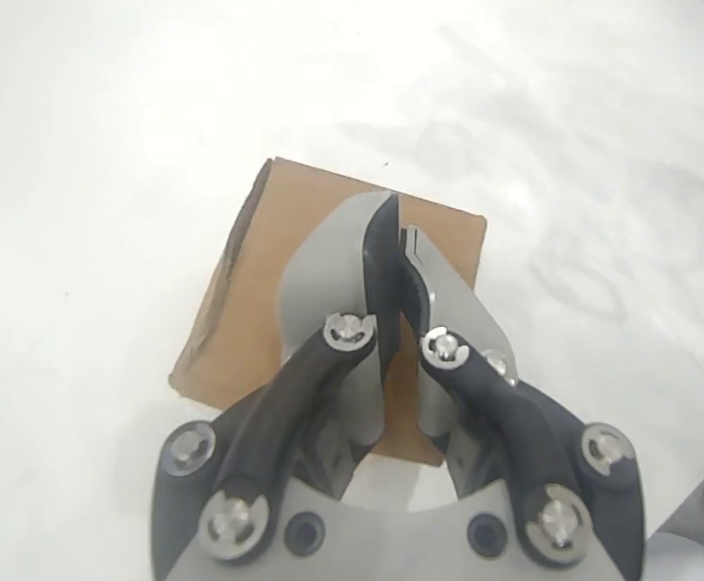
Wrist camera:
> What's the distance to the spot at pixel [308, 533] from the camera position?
Approximately 6.7 centimetres
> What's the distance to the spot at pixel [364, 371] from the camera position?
Approximately 9.3 centimetres
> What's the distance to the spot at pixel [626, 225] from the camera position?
Approximately 25.1 centimetres
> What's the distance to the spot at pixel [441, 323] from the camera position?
Approximately 9.8 centimetres
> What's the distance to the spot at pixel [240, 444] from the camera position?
Approximately 7.5 centimetres
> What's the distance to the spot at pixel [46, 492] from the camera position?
Approximately 18.8 centimetres
